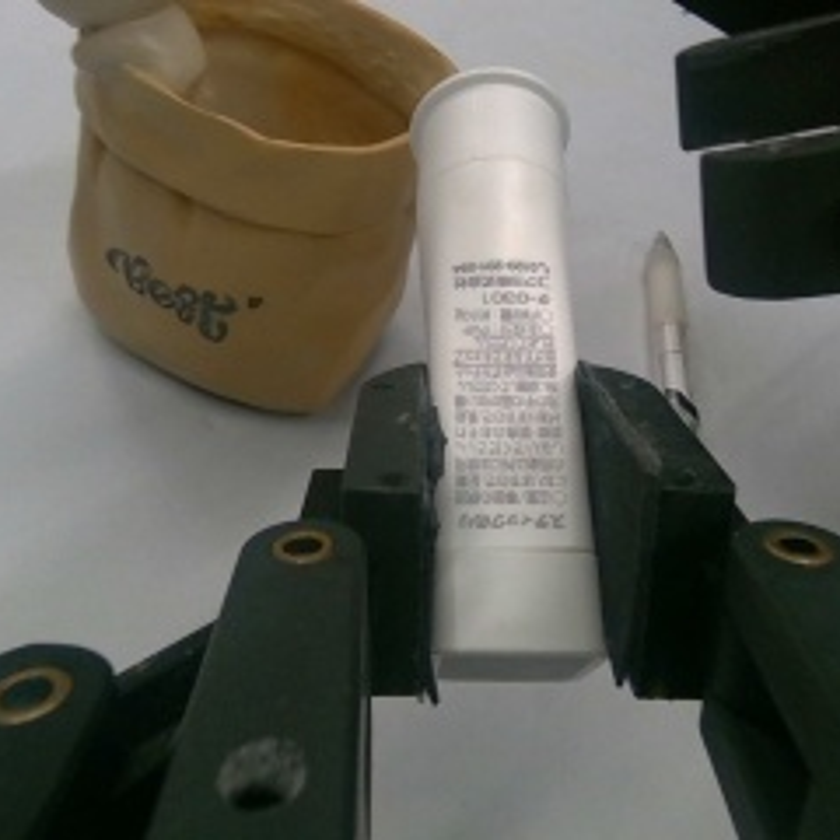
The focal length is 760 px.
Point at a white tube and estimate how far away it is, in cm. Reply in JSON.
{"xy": [519, 628], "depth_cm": 8.1}
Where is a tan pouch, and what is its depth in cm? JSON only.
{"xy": [239, 236], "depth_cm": 15.1}
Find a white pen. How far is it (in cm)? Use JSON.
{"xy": [663, 267], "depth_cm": 25.9}
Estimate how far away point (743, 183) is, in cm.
10.8
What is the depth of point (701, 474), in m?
0.069
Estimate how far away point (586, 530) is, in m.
0.086
